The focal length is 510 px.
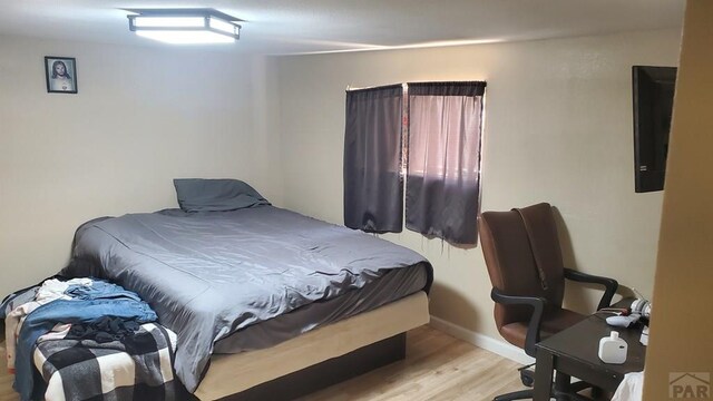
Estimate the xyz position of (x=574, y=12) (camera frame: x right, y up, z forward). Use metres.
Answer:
(0.88, 0.76, 2.07)

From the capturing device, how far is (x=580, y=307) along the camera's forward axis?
3.09m

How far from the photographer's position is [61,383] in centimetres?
223

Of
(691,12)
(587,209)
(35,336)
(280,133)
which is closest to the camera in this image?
(691,12)

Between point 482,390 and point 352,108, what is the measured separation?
2388 mm

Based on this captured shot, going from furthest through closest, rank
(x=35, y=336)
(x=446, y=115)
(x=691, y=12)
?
(x=446, y=115) → (x=35, y=336) → (x=691, y=12)

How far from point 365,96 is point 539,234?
1.84 metres

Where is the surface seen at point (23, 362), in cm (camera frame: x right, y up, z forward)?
(-164, -80, 254)

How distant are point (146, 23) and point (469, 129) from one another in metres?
2.09

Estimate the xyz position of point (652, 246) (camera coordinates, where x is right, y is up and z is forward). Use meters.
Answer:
(1.59, -0.25, 2.77)

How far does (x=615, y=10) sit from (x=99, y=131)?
3639 millimetres

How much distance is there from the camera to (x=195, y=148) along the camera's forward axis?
15.0 feet

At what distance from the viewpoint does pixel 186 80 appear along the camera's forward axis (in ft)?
14.7

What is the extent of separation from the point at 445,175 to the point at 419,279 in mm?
814

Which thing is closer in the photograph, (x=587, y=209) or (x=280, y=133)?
(x=587, y=209)

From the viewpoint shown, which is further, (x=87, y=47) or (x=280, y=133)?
(x=280, y=133)

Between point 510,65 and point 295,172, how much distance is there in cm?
240

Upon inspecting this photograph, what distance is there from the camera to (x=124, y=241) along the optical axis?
3.48m

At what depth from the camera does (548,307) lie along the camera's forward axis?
3016 mm

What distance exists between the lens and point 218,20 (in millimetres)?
2379

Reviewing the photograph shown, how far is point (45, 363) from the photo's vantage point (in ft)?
7.61

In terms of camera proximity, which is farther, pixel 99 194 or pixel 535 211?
pixel 99 194

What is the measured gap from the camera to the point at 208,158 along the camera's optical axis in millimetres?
4680
